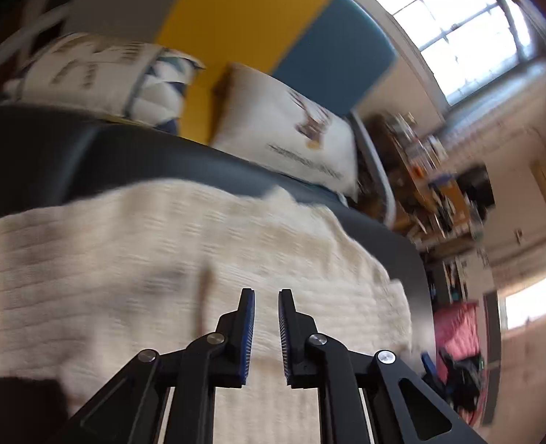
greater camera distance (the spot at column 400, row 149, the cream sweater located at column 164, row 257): the spot at column 400, row 149
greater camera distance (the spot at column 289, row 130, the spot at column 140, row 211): the spot at column 289, row 130
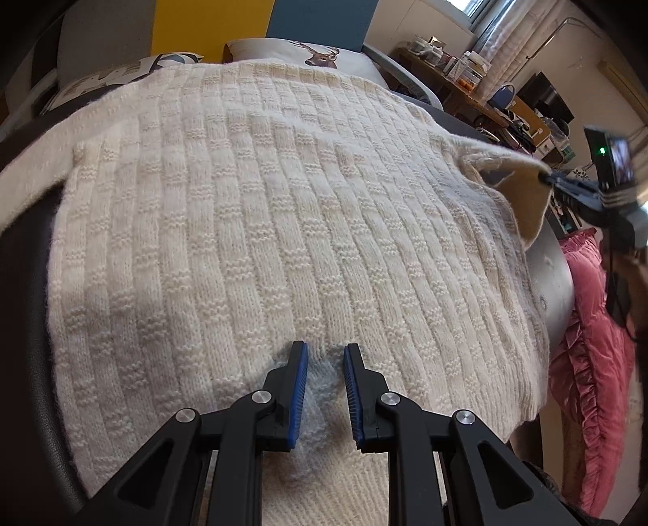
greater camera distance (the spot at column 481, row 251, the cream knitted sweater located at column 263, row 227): the spot at column 481, row 251
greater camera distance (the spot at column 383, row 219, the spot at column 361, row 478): the spot at column 383, row 219
